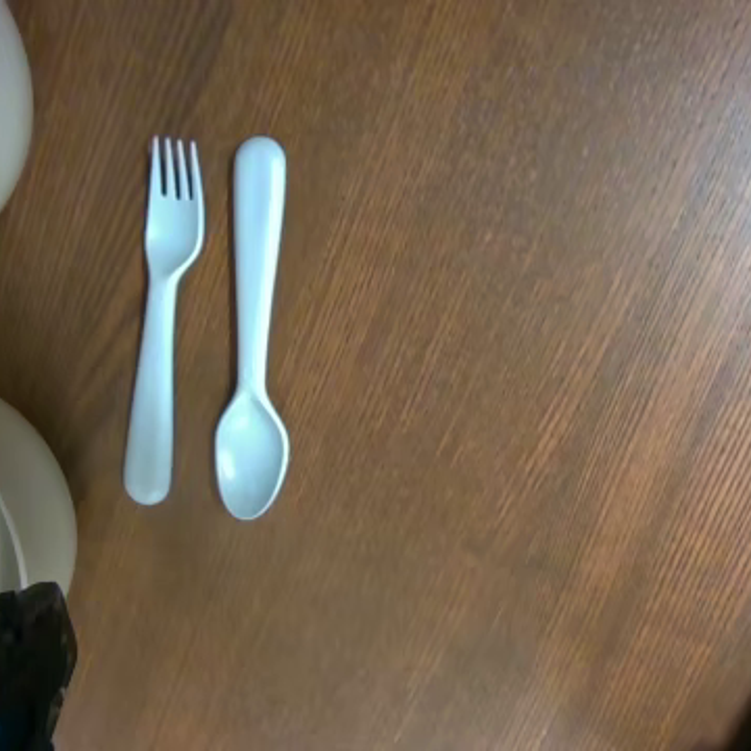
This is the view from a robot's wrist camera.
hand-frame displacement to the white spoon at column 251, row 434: 0.064m left; 0.076m down; 0.185m forward
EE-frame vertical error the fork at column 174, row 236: 0.004m up
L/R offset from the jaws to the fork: 0.096m left
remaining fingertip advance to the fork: 0.213m
